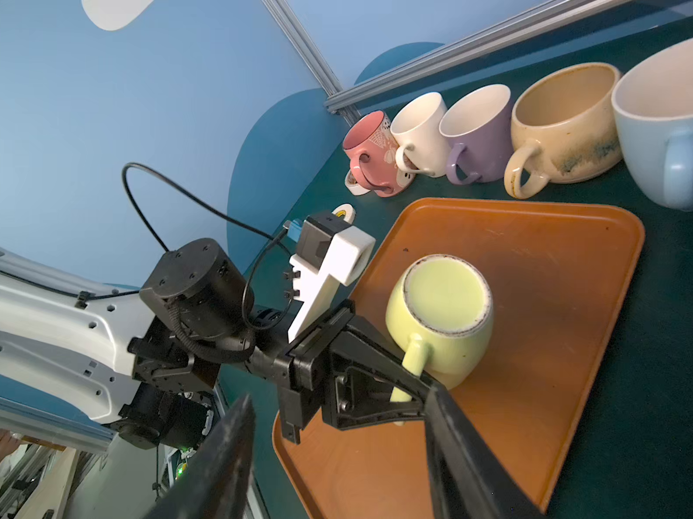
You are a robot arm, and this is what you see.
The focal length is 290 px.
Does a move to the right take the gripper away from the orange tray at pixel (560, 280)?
nope
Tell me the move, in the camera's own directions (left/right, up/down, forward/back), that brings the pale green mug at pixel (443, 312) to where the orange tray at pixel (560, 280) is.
141 mm to the right, 11 mm up and 76 mm forward
